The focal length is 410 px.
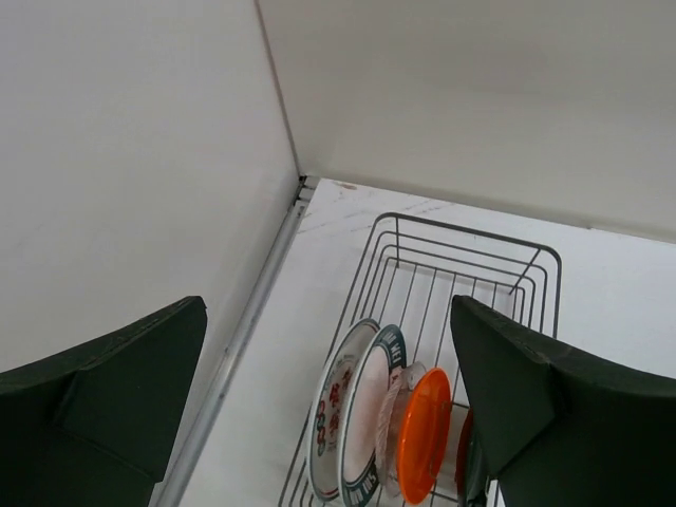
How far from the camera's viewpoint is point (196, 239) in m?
0.51

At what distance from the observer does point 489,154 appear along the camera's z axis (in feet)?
2.01

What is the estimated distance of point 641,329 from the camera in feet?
1.91

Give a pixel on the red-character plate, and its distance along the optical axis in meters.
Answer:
(333,406), 0.410 meters

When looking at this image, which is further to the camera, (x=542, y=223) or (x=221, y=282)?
(x=542, y=223)

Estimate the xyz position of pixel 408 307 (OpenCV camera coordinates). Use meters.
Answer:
(0.102, 0.073, 0.628)

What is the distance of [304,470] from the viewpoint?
1.724ft

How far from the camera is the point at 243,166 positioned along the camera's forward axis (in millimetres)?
589

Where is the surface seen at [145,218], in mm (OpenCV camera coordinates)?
(-198, -42, 416)

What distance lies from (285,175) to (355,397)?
1.499 ft

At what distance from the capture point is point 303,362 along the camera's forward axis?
59.9cm

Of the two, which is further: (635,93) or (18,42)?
(635,93)

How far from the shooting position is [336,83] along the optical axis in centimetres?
58.8

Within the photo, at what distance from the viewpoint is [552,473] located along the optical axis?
0.253ft

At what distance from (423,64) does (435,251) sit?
28.3cm

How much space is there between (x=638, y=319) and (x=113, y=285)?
2.229ft

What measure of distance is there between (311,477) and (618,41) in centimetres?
54.3

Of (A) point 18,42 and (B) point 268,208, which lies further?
(B) point 268,208
